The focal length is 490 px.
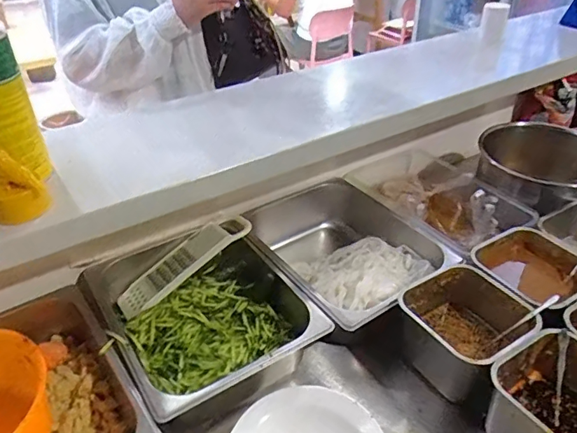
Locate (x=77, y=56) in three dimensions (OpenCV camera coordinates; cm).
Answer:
(-42.5, -32.2, 98.6)

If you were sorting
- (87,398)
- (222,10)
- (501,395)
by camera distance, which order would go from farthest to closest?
(222,10) → (87,398) → (501,395)

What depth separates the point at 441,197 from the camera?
1.041 m

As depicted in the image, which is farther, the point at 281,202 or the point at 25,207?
the point at 281,202

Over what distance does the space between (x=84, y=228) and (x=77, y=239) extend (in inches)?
0.73

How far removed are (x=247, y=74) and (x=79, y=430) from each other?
0.789 m

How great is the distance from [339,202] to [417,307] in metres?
0.298

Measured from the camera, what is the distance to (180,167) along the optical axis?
0.940m

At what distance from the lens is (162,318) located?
74.8 cm

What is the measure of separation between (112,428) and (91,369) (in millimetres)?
85

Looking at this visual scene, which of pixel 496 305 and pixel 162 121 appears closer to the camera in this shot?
pixel 496 305

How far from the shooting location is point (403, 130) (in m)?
1.152

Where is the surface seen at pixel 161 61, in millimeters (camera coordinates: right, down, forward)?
(-270, -329, 1038)

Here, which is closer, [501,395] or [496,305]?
[501,395]

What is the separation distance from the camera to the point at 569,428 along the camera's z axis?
622mm

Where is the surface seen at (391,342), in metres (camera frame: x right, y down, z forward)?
(0.152, 0.186, 0.720)

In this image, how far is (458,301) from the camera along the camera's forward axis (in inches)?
30.19

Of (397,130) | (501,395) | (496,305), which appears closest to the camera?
(501,395)

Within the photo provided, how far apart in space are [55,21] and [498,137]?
38.56 inches

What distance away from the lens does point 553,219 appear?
0.926 metres

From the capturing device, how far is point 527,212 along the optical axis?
0.956 metres

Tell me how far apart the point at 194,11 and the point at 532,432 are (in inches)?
36.30

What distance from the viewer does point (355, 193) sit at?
98.1 cm
